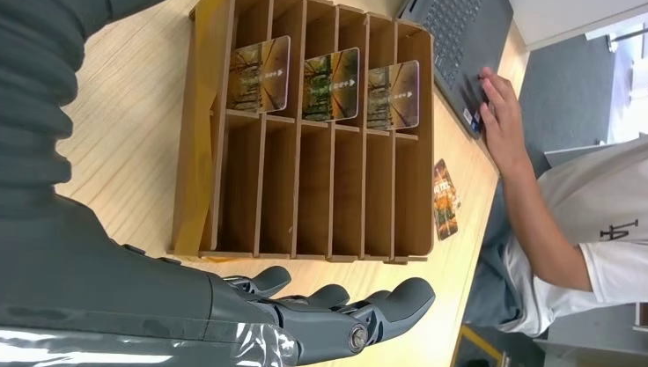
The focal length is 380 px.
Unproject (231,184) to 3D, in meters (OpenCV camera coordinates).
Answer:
(-0.069, 0.001, 0.290)

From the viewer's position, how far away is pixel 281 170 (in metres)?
0.28

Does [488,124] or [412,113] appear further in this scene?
[488,124]

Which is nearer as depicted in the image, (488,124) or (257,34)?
(257,34)

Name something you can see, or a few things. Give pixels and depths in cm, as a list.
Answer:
- rack (314, 124): 27.4 cm

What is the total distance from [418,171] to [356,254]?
3.41 inches

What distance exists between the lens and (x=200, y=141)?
0.879ft

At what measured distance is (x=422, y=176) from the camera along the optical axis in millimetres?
304

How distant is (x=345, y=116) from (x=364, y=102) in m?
0.02

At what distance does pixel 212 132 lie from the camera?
0.26m

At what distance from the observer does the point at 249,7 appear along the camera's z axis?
299 mm

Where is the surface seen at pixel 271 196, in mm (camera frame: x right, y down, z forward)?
(-39, 10, 285)

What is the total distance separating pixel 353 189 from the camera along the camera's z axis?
0.29 meters

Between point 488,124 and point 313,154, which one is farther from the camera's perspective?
point 488,124

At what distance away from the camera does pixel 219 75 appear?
0.857 ft

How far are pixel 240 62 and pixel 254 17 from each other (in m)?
0.04

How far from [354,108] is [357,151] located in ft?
0.12

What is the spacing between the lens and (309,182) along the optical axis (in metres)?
0.29
